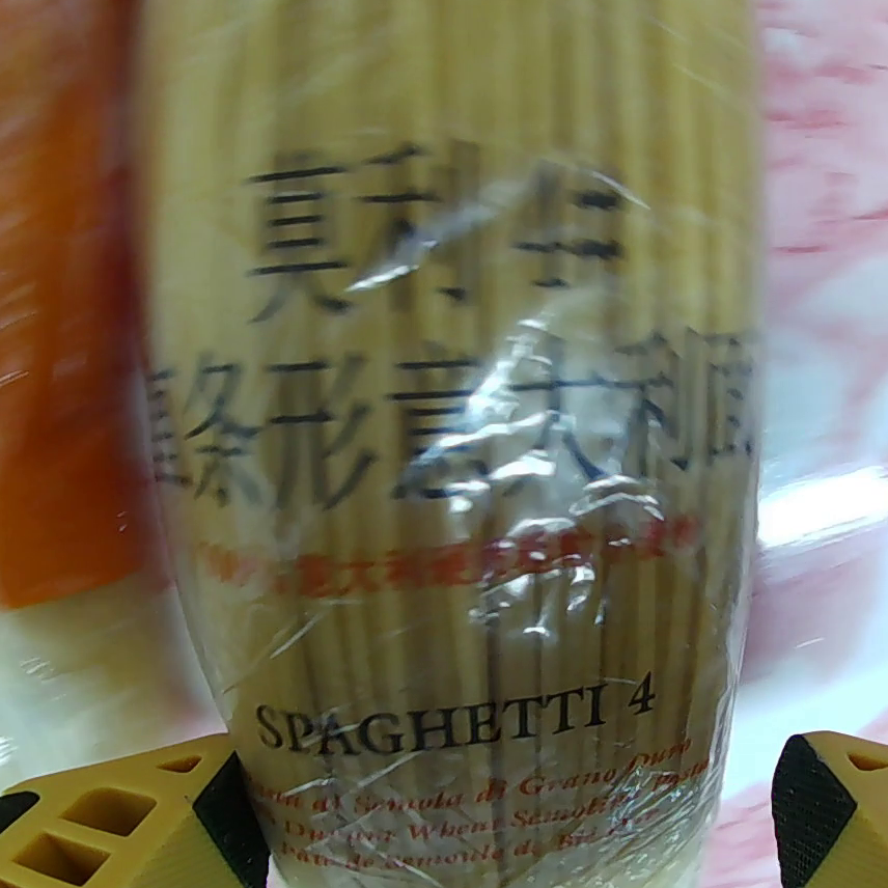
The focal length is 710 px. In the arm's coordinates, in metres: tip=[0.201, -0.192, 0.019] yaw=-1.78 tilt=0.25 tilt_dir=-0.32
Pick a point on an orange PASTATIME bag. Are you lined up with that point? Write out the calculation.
Orange PASTATIME bag: pixel (6, 474)
Where the gripper would land: (483, 755)
Offset right in the picture: about -0.064 m
Offset up in the picture: about 0.043 m
Picture right, in the arm's axes = (cos(yaw), sin(yaw)) = (cos(-1.78), sin(-1.78)) = (-0.208, -0.978)
Picture up, in the arm's axes = (-sin(yaw), cos(yaw)) = (0.978, -0.208)
Move = offset right * picture right + offset up * picture up = -0.064 * (-0.208, -0.978) + 0.043 * (0.978, -0.208) = (0.055, 0.054) m
Target = tip + move = (0.201, -0.192) + (0.055, 0.054) = (0.256, -0.138) m
Distance to move = sqrt(0.055^2 + 0.054^2) = 0.077 m
Lined up (within 0.02 m)? 0.077 >= 0.02, so no
